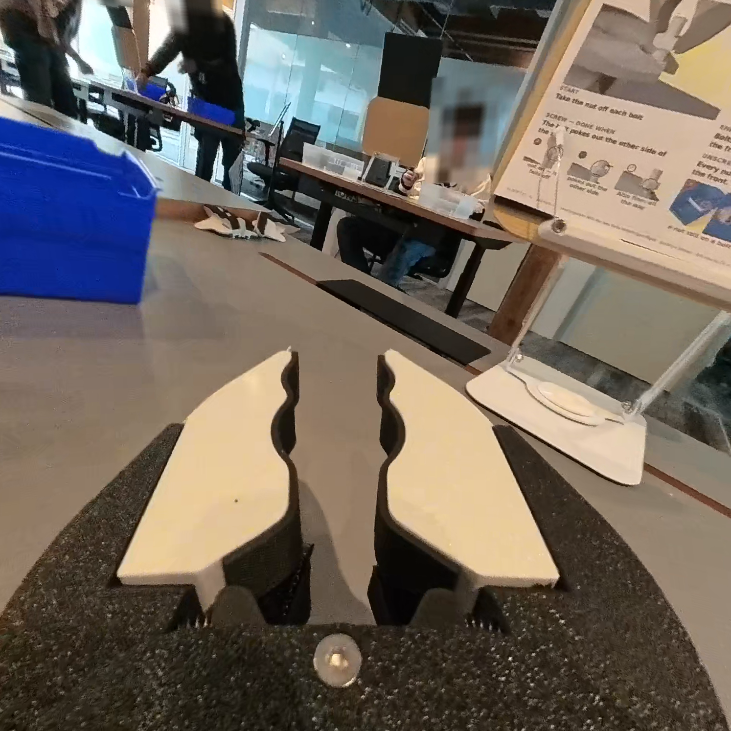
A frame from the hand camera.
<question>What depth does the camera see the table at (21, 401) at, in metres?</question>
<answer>0.21 metres</answer>
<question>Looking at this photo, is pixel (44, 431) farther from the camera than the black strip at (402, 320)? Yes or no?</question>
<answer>No</answer>
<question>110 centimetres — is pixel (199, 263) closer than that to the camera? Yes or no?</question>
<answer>Yes</answer>
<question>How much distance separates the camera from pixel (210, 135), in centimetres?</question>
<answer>310 centimetres</answer>
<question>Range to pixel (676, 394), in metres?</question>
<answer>3.34 metres</answer>
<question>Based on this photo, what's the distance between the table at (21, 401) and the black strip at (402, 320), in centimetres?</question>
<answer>43 centimetres</answer>
